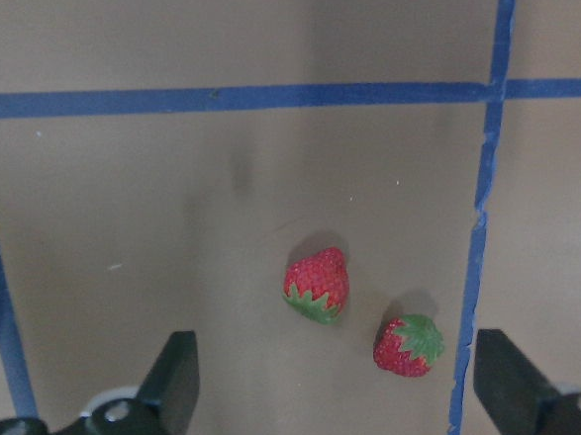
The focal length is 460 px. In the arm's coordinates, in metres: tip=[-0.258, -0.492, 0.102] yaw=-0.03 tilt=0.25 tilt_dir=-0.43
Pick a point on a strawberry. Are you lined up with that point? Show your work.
Strawberry: at (317, 280)
Where the gripper would land: (299, 275)
Offset right in the picture ≈ 0.008 m
Offset up in the picture ≈ -0.002 m
Picture right, in the arm's axes = (cos(yaw), sin(yaw)) = (cos(-0.03), sin(-0.03)) = (1.000, -0.030)
Picture up, in the arm's axes = (-sin(yaw), cos(yaw)) = (0.030, 1.000)
Move = offset right · picture right + offset up · picture up = 0.008 · (1.000, -0.030) + (-0.002) · (0.030, 1.000) = (0.008, -0.002) m
Goal = tip + move = (-0.258, -0.492) + (0.008, -0.002) = (-0.250, -0.494) m
Distance to move = √(0.008² + (-0.002)²) = 0.008 m
Lined up (within 0.02 m)? 0.008 < 0.02, so yes
